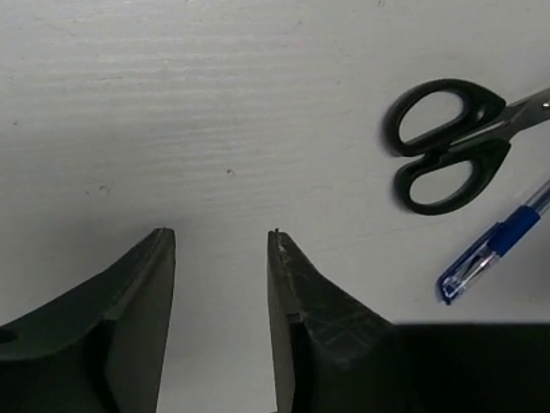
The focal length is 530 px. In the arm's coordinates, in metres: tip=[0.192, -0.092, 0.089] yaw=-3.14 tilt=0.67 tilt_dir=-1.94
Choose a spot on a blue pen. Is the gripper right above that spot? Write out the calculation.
Blue pen: at (506, 232)
Going straight down, the gripper lands at: (174, 174)
Error right in the picture ≈ 0.169 m
Error up in the picture ≈ -0.040 m
Picture right, in the arm's axes = (cos(yaw), sin(yaw)) = (cos(-3.14), sin(-3.14)) = (-1.000, -0.002)
Picture up, in the arm's axes = (-sin(yaw), cos(yaw)) = (0.002, -1.000)
Move = error right × picture right + error up × picture up = 0.169 × (-1.000, -0.002) + (-0.040) × (0.002, -1.000) = (-0.169, 0.040) m
Target = tip + move = (0.192, -0.092) + (-0.169, 0.040) = (0.023, -0.052) m
Distance to move = √((-0.169)² + 0.040²) = 0.174 m
Lined up (within 0.02 m)? 0.174 ≥ 0.02, so no
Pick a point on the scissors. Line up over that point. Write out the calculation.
Scissors: at (476, 138)
Going straight down, the gripper lands at: (174, 174)
Error right in the picture ≈ 0.143 m
Error up in the picture ≈ 0.010 m
Picture right, in the arm's axes = (cos(yaw), sin(yaw)) = (cos(-3.14), sin(-3.14)) = (-1.000, -0.002)
Picture up, in the arm's axes = (-sin(yaw), cos(yaw)) = (0.002, -1.000)
Move = error right × picture right + error up × picture up = 0.143 × (-1.000, -0.002) + 0.010 × (0.002, -1.000) = (-0.143, -0.010) m
Target = tip + move = (0.192, -0.092) + (-0.143, -0.010) = (0.049, -0.102) m
Distance to move = √((-0.143)² + (-0.010)²) = 0.143 m
Already lined up (within 0.02 m)? 0.143 ≥ 0.02, so no
